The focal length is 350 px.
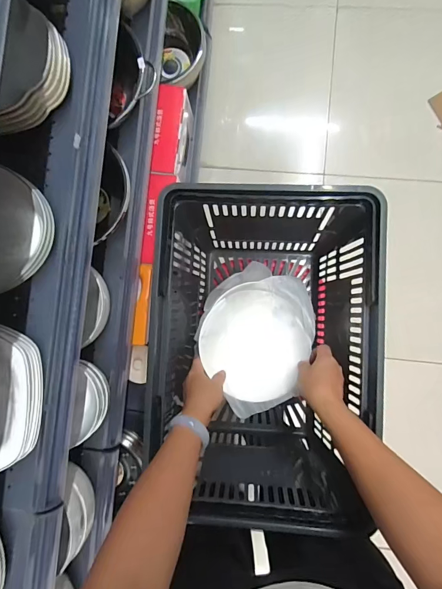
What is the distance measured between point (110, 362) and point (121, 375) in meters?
0.039

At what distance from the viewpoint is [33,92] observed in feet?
1.572

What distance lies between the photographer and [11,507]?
51.3 centimetres

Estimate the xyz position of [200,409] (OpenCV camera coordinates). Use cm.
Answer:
(-2.8, 15.9, 49.0)

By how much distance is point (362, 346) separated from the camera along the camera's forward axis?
502mm

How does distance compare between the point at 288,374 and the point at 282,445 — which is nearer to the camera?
the point at 288,374

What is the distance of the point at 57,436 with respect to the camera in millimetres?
528

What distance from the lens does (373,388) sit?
1.582 ft

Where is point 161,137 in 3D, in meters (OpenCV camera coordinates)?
(-0.156, -0.412, 0.926)

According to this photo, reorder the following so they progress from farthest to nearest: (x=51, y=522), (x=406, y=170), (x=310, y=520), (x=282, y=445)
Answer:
(x=406, y=170) → (x=282, y=445) → (x=51, y=522) → (x=310, y=520)

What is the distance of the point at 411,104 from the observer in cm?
159.1

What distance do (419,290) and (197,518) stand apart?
1.365m

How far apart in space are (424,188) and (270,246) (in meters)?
0.962

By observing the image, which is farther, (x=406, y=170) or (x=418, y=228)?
(x=406, y=170)

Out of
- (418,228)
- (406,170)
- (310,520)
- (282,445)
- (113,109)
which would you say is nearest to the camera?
(310,520)

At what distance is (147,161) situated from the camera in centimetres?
80.0

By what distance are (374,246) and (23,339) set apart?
50.6 centimetres

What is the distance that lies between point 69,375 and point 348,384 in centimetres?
42.6

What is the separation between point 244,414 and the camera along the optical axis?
1.801ft

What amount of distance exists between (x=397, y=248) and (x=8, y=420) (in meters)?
1.525

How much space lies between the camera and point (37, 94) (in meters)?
0.484

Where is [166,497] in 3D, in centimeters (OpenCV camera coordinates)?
(-5.7, 21.4, 37.4)

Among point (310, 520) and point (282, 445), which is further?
point (282, 445)
